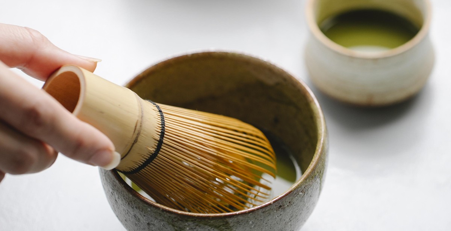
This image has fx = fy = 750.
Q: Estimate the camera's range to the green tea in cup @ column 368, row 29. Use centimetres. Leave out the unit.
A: 45.0
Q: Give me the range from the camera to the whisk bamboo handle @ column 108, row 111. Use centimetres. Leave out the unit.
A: 28.7
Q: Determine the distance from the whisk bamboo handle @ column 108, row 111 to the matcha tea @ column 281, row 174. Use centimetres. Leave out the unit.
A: 11.7
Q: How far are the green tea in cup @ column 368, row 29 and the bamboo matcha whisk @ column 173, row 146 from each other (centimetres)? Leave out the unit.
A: 18.3
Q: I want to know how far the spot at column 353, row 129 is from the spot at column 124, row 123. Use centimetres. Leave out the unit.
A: 17.2
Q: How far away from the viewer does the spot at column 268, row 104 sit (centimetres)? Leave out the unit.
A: 37.8
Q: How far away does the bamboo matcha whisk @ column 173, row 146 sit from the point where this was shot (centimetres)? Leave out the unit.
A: 31.8
